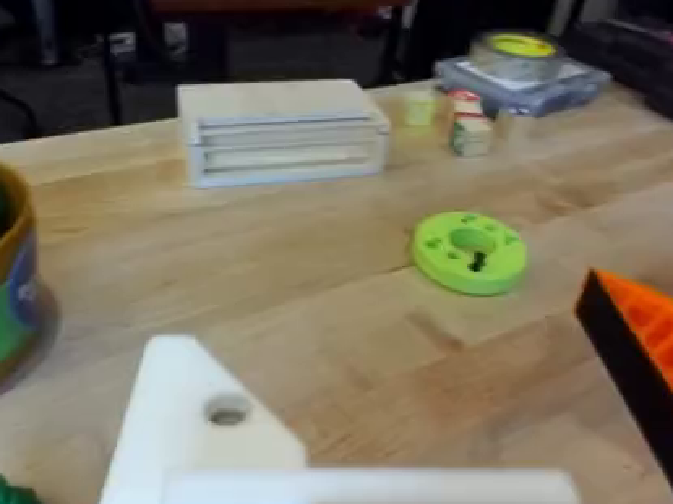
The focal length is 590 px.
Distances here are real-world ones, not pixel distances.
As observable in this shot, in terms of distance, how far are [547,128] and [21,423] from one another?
62.3cm

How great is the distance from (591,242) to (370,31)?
3.328 m

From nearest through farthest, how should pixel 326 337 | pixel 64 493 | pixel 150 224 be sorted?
pixel 64 493 < pixel 326 337 < pixel 150 224

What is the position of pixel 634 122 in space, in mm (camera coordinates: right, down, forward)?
(365, -159, 748)

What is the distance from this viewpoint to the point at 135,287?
1.360 feet

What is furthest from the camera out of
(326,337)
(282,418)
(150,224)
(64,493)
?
(150,224)

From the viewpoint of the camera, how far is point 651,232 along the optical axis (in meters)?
0.547

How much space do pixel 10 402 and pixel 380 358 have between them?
0.733 ft

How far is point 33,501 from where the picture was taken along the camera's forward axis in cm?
26.9

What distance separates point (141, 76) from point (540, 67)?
2.640 meters

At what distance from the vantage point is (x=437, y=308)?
432 mm

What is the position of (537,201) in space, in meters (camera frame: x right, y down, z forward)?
(0.189, -0.047, 0.569)

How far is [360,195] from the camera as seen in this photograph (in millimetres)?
547

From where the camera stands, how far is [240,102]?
0.556m

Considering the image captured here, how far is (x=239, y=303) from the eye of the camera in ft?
1.358

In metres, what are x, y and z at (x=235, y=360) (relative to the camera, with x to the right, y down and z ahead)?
(-0.064, 0.069, 0.371)

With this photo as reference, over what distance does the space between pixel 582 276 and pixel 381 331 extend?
0.186m

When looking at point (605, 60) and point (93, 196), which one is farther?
point (605, 60)

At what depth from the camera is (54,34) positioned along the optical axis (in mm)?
2857

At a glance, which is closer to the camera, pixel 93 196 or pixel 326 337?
pixel 326 337

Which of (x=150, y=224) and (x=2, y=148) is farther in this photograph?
(x=2, y=148)

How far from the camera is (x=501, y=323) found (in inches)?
16.82

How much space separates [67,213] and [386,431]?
1.036ft
